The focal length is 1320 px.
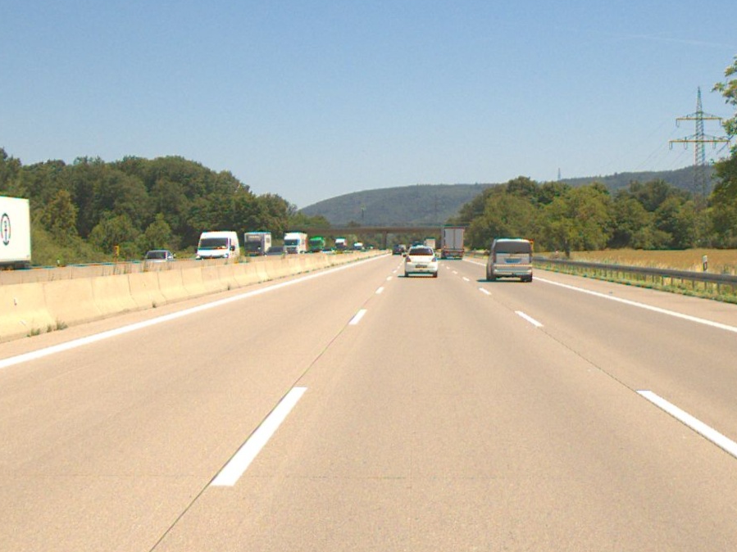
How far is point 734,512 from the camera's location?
768 centimetres

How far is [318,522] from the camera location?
24.4ft

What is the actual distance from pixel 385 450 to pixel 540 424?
6.68 feet

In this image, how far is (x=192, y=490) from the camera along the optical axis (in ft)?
28.0

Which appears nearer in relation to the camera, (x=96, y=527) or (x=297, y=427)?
(x=96, y=527)

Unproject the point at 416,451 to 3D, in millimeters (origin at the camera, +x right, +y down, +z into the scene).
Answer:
(365, 1250, 9932)

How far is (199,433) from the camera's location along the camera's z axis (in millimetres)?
10949

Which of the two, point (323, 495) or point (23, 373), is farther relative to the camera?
point (23, 373)

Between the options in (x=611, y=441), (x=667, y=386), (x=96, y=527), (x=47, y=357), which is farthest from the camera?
(x=47, y=357)

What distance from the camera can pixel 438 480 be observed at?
874cm

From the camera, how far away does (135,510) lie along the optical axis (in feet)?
25.5

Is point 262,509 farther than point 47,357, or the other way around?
point 47,357

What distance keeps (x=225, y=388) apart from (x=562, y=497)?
6.91m

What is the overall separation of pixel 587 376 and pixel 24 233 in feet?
175

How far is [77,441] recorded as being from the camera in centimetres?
1054

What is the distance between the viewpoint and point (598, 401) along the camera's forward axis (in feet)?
43.0

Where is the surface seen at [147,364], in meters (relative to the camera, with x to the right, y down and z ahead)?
(-2.81, 1.08, 17.16)

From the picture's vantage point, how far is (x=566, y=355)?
18.6 meters

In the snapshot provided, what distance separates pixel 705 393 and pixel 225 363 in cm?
640

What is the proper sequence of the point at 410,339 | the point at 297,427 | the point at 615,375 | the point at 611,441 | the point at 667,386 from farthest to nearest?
the point at 410,339 → the point at 615,375 → the point at 667,386 → the point at 297,427 → the point at 611,441

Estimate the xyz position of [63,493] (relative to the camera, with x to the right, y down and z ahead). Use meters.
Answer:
(-1.87, 1.27, 8.31)

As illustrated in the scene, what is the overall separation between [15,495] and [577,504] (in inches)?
135

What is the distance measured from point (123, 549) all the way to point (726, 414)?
276 inches
